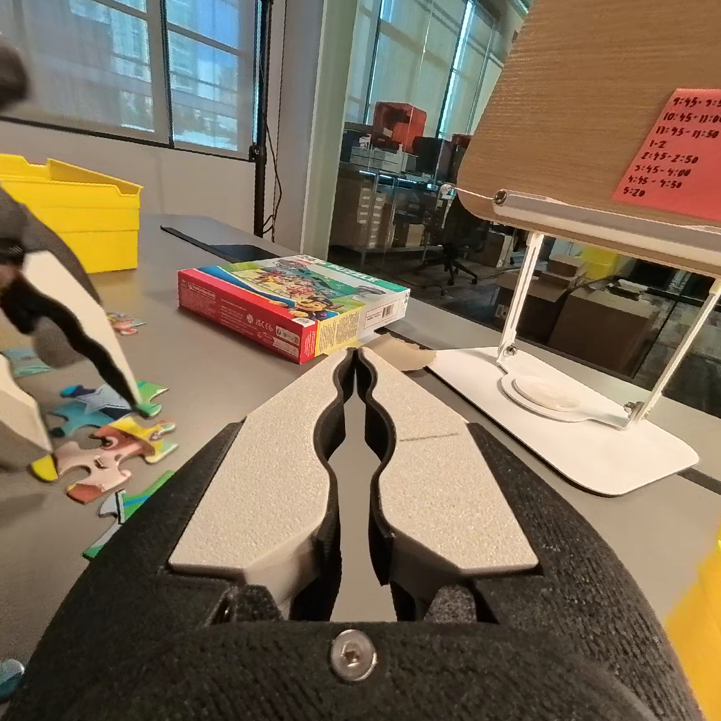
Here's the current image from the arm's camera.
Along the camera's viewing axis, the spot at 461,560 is 63 millimetres out.
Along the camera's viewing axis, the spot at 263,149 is 972 millimetres out.
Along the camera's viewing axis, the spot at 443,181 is 4588 millimetres out.
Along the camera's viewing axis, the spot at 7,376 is 186 millimetres out.
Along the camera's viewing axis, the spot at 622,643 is 53 millimetres out.
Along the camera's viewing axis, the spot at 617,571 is 62 millimetres out.
